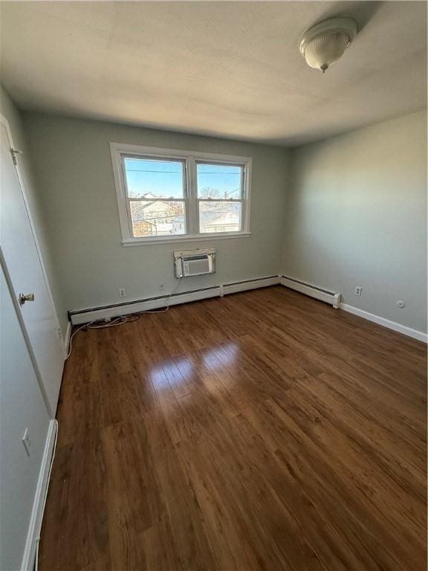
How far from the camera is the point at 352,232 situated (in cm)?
311

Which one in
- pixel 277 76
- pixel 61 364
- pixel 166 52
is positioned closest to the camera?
pixel 166 52

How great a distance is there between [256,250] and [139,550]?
12.5 ft

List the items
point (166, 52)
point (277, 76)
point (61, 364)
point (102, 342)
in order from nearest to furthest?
point (166, 52) → point (277, 76) → point (61, 364) → point (102, 342)

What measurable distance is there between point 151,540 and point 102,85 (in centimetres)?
296

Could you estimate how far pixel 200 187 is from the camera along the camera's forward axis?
3.30 m

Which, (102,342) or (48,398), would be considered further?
(102,342)

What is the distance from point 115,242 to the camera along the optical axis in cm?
294

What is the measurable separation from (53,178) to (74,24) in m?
1.69

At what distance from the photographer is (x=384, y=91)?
188cm

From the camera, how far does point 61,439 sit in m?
1.49

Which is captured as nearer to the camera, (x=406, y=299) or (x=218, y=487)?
(x=218, y=487)

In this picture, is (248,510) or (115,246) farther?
(115,246)

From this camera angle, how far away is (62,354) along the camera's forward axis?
220 cm

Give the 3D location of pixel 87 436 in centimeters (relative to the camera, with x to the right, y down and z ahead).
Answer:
(-87, 104, 151)

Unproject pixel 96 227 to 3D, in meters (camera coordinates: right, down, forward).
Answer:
(-1.49, -0.73, 2.79)

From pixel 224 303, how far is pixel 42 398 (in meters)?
2.57

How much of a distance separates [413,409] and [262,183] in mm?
3492

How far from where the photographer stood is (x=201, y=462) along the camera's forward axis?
4.41 ft

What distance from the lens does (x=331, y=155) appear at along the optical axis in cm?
321

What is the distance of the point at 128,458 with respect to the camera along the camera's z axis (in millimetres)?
1373

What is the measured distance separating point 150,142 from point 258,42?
1.91 metres

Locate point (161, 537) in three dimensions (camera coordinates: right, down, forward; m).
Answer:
(-0.25, 1.19, 1.03)
